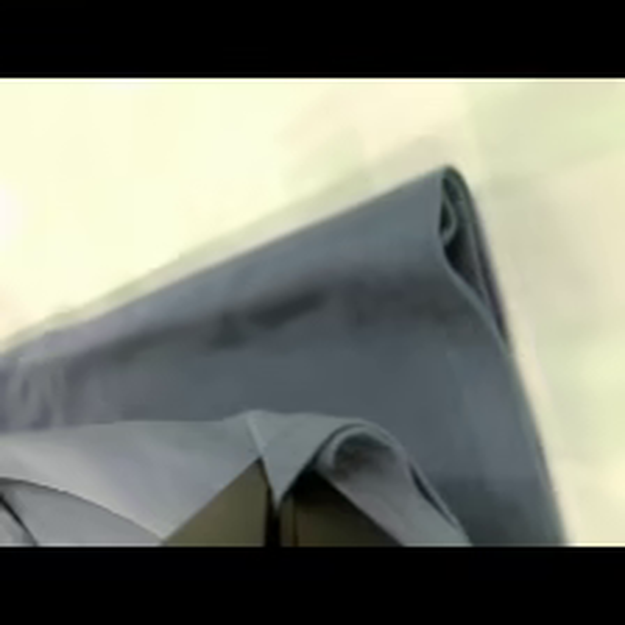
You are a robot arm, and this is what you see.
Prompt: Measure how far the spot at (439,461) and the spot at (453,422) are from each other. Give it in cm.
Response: about 1.5 cm

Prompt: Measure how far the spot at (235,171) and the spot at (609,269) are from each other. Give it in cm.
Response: about 15.0 cm

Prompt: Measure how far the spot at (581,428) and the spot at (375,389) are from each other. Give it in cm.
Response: about 7.1 cm

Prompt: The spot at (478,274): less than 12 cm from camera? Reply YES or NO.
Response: NO

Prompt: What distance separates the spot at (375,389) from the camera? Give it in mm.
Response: about 236 mm

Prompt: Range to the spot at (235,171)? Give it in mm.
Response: about 267 mm

